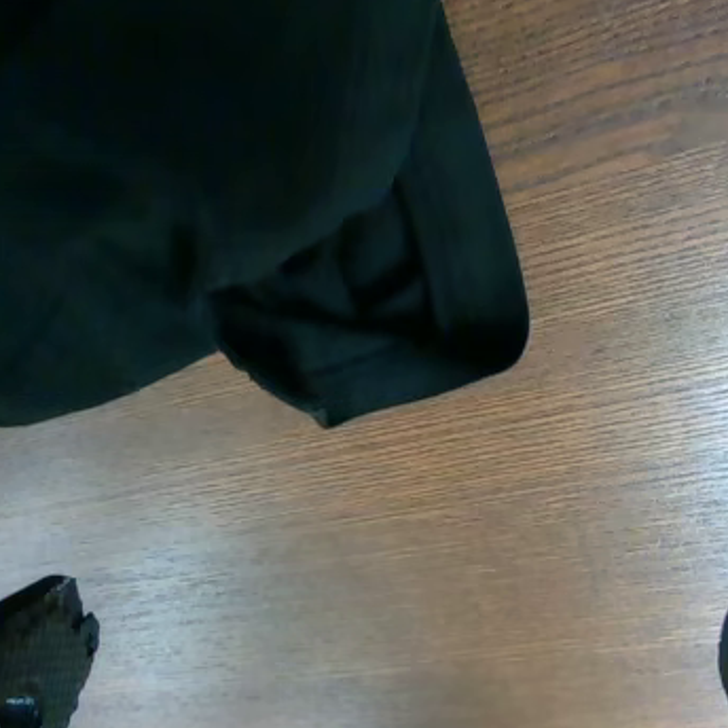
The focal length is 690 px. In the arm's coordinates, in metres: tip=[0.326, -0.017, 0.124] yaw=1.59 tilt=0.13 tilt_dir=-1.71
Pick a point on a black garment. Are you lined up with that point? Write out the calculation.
Black garment: pixel (87, 183)
Where the gripper would land: (461, 318)
Gap right in the image ~ -0.115 m
Gap up in the image ~ 0.037 m
Image right, in the arm's axes = (cos(yaw), sin(yaw)) = (cos(1.59), sin(1.59)) = (-0.019, 1.000)
Image up, in the arm's axes = (-sin(yaw), cos(yaw)) = (-1.000, -0.019)
Move = gap right * image right + gap up * image up = -0.115 * (-0.019, 1.000) + 0.037 * (-1.000, -0.019) = (-0.035, -0.116) m
Target = tip + move = (0.326, -0.017) + (-0.035, -0.116) = (0.291, -0.133) m
Length of the move = sqrt((-0.035)**2 + (-0.116)**2) = 0.121 m
Lined up (within 0.02 m)? 0.121 >= 0.02, so no
